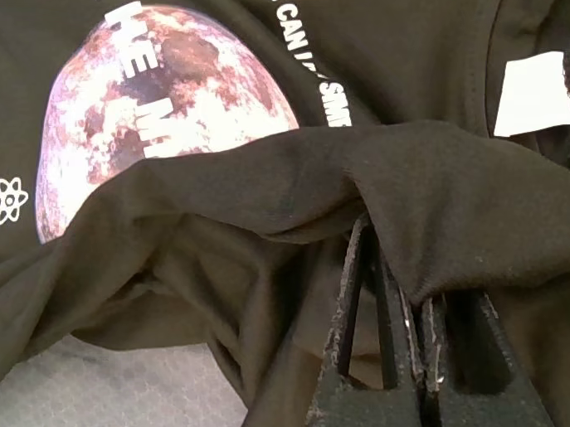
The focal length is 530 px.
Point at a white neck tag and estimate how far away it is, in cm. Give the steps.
Location: (533, 92)
Opposite edges: (524, 58), (536, 131)
Size in the image = √((536 − 524)² + (131 − 58)²) = 74 px
Actual size ≈ 2.5 cm
Depth = focal length × actual size / size in the image = 530 × 2.5 / 74 = 17.9 cm
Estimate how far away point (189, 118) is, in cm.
21.3
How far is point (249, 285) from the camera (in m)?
0.178
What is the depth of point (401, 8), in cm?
18.7
